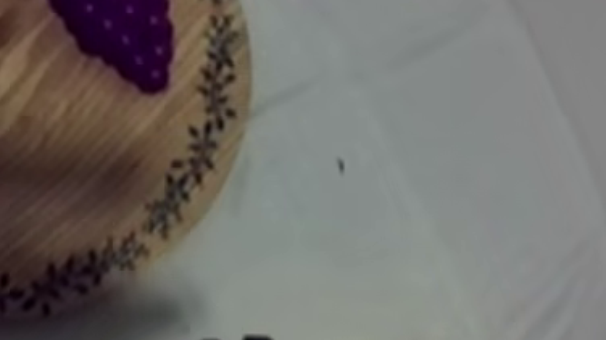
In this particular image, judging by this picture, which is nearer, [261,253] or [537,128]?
[261,253]

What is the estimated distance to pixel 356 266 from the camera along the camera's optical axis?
0.406 m

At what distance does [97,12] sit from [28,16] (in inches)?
2.11

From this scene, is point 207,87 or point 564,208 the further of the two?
point 564,208

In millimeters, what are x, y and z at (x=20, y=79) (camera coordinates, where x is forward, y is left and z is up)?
(328, 159, 53)

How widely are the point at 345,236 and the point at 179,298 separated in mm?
118

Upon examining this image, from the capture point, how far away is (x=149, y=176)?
0.346m

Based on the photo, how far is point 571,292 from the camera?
19.74 inches

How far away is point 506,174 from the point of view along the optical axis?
0.486 metres

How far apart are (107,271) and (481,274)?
0.904ft

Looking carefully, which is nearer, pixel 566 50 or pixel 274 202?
pixel 274 202

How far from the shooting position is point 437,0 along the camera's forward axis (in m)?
0.489

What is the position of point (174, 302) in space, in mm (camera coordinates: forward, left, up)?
(346, 73, -75)

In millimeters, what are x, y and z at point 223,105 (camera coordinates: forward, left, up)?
(372, 47, 39)

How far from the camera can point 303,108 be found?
41.0 cm

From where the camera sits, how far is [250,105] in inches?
15.44

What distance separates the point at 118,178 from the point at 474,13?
329mm

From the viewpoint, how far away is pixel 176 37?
371 mm

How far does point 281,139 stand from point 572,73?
0.296 metres

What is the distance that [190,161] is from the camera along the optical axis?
1.169ft

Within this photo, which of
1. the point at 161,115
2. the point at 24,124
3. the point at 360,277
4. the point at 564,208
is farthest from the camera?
the point at 564,208

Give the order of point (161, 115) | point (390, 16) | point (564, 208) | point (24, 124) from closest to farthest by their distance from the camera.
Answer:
point (24, 124) → point (161, 115) → point (390, 16) → point (564, 208)

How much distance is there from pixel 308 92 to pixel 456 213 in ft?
0.470
